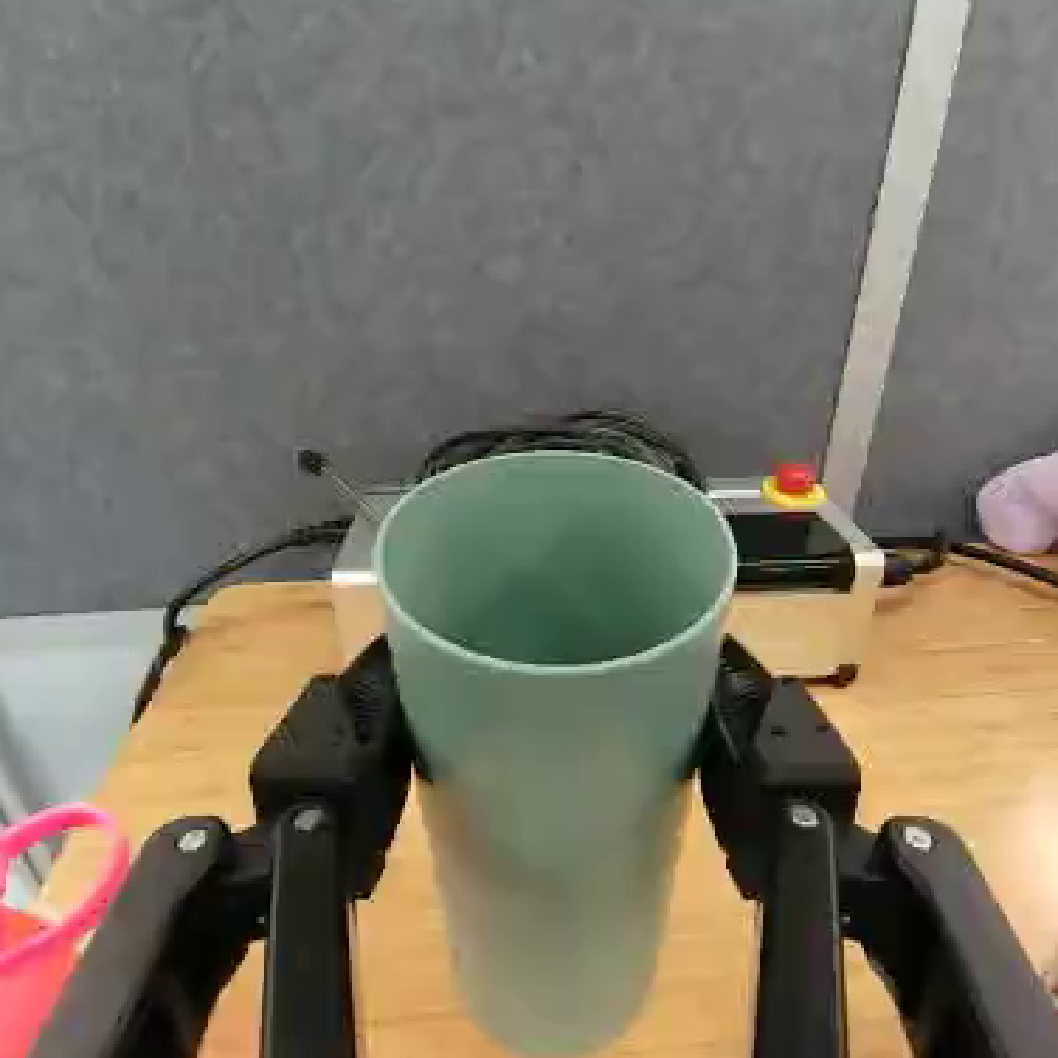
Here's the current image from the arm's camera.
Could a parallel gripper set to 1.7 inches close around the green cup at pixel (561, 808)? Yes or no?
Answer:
no
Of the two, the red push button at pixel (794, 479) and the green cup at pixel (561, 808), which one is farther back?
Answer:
The red push button, I'd say.
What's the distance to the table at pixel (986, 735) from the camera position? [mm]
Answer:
Approximately 420 millimetres.
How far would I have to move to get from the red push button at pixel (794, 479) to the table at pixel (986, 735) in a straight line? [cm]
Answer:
Roughly 20.3 centimetres.
